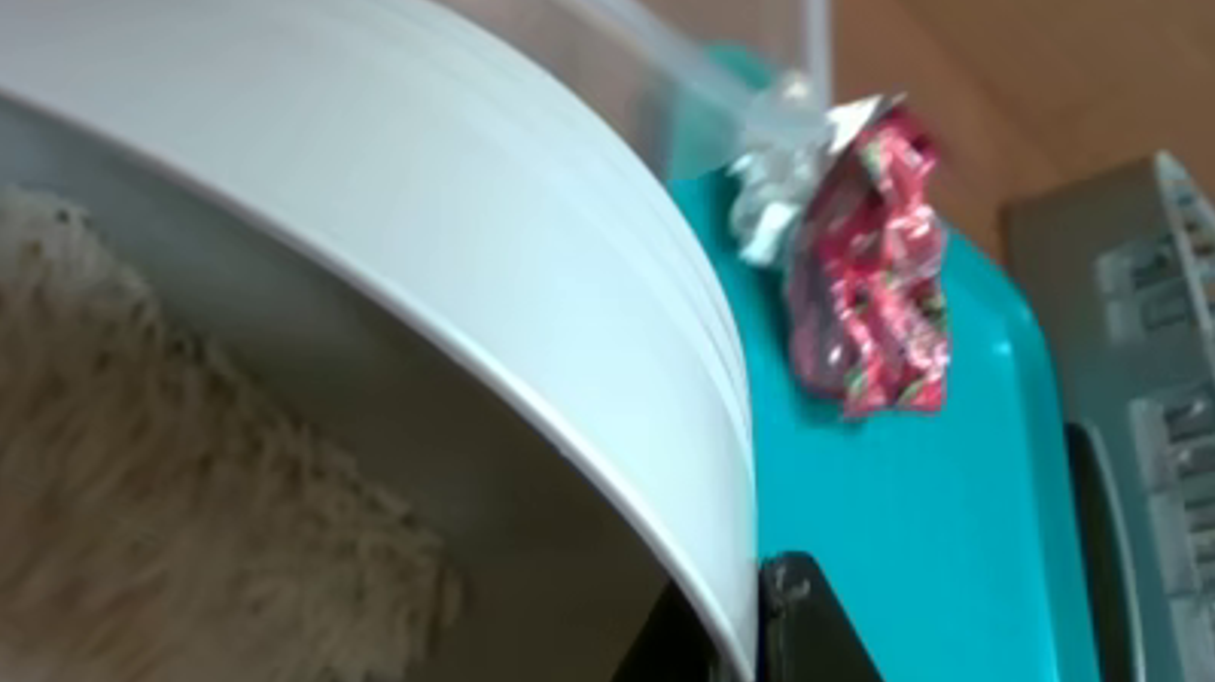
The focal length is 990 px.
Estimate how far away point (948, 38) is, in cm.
69.4
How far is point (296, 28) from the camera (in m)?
0.081
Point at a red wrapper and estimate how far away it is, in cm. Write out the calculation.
Location: (863, 254)
Endpoints: (857, 134), (873, 413)
Apparent size = √((873 - 857)² + (413 - 134)²) = 279 px
Actual size ≈ 10.6 cm
Depth = focal length × actual size / apparent size = 990 × 10.6 / 279 = 37.6 cm
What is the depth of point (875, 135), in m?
0.358
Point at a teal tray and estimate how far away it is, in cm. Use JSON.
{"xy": [918, 500], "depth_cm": 42.3}
